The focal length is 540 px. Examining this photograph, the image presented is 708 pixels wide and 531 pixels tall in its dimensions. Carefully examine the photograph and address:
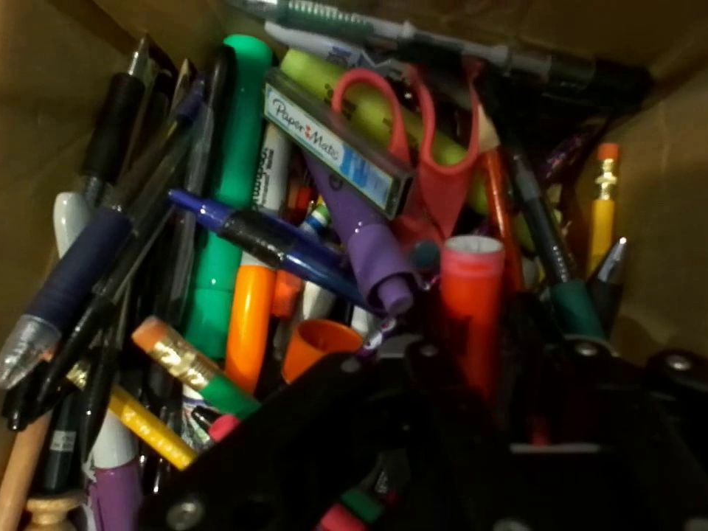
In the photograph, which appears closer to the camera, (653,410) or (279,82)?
(653,410)

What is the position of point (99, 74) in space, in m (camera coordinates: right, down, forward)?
(-0.086, -0.064, 0.187)

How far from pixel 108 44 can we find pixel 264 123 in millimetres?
57

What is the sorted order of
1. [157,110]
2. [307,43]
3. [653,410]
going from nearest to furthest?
[653,410] → [307,43] → [157,110]

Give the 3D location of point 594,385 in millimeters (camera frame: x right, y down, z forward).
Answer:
(47, 23, 103)

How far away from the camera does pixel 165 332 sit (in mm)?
167

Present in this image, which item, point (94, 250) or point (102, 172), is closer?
point (94, 250)

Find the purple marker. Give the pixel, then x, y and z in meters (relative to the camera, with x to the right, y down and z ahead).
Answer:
[375, 248], at (0.007, -0.005, 0.166)

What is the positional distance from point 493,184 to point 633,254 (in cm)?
5.0

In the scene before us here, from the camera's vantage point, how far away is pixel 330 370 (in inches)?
4.64

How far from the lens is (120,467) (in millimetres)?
179

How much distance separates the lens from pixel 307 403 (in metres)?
0.107

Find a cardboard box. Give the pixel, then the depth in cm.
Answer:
[699,221], 14.0 cm

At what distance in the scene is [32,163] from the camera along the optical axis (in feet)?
0.543

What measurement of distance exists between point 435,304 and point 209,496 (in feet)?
0.304

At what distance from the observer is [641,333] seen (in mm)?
158

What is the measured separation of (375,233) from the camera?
0.562 feet

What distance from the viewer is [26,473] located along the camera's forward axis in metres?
0.174

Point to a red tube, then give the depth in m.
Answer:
(470,296), 0.152 m

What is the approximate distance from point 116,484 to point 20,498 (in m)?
0.027
